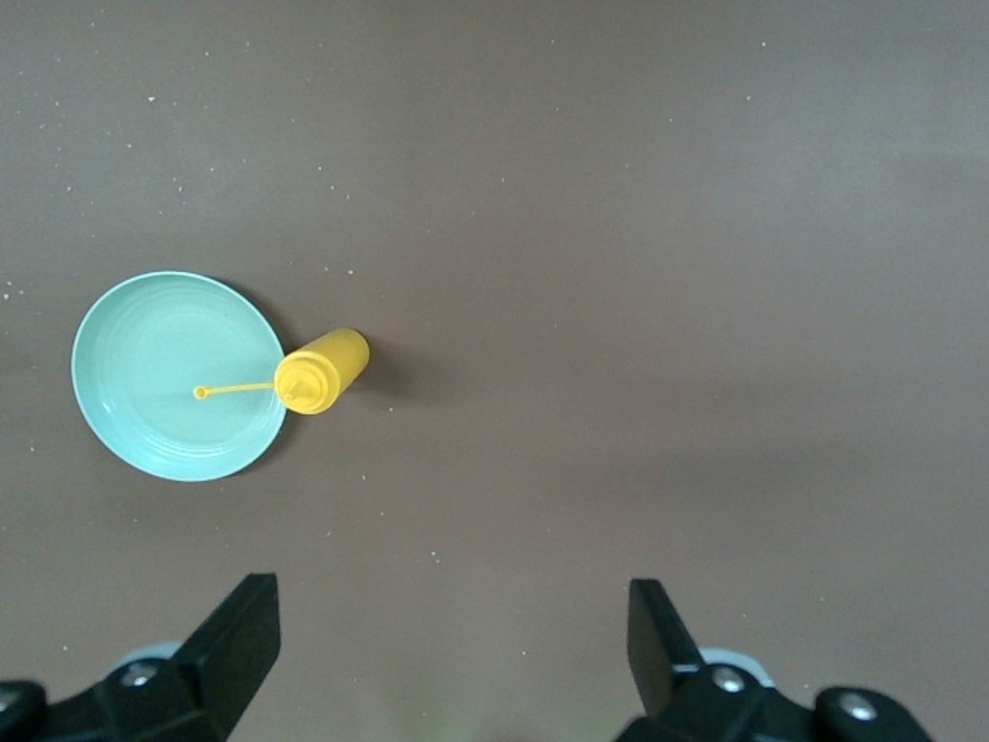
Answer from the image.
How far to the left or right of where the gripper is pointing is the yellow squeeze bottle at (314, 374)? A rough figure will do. 12 centimeters to the left
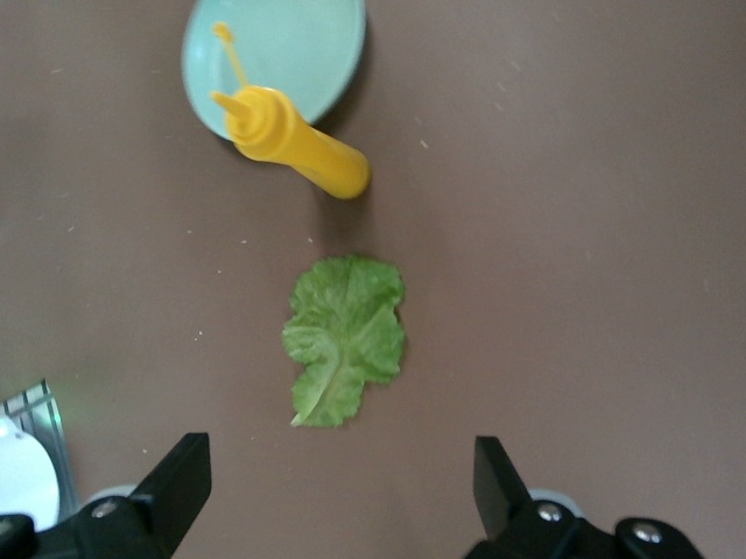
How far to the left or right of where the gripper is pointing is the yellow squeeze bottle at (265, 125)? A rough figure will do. 5 centimeters to the left
